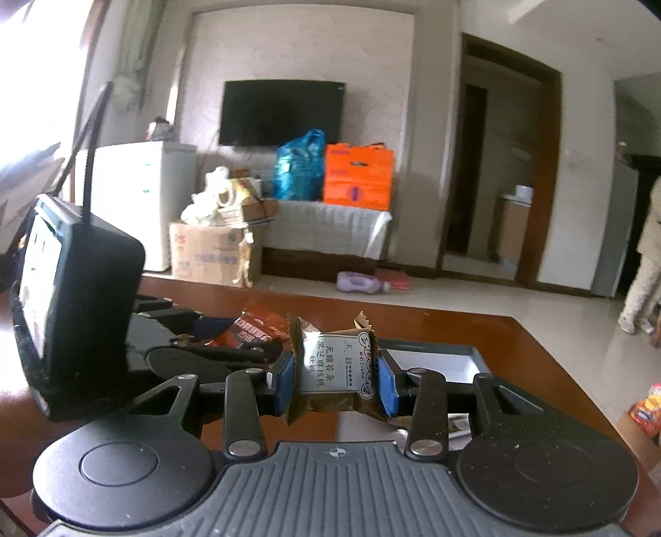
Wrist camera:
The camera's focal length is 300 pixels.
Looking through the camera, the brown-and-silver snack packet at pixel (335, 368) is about 0.13 m away.
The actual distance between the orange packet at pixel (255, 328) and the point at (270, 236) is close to 1.93 m.
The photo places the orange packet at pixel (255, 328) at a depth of 0.28 m.
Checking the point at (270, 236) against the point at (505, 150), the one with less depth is the point at (270, 236).
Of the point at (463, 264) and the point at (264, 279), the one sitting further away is the point at (463, 264).
